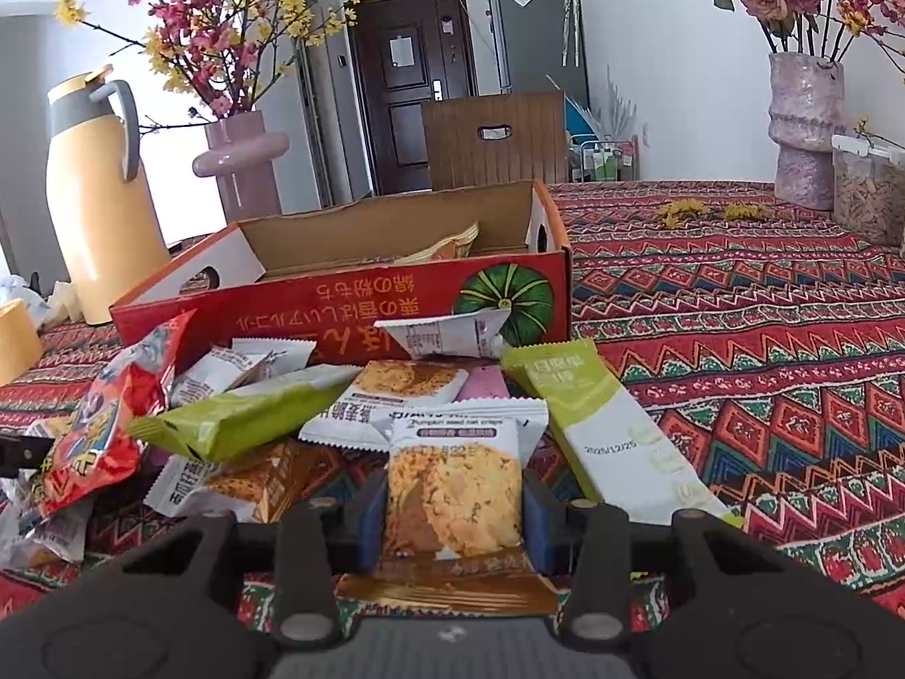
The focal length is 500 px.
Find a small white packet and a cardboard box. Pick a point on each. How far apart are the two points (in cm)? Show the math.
Small white packet: pixel (473, 333), depth ~ 23.9 cm
Cardboard box: pixel (347, 252), depth ~ 50.5 cm
Gap in the image plane ~ 16.0 cm
Depth gap = 50.5 - 23.9 = 26.6 cm
Straight-line distance = sqrt(gap in the image plane**2 + depth gap**2) = sqrt(16.0**2 + 26.6**2) = 31.0 cm
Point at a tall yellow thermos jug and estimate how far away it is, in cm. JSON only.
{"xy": [104, 216], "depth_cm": 45.1}
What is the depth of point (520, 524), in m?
0.107
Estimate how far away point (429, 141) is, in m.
1.277
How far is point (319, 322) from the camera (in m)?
0.294
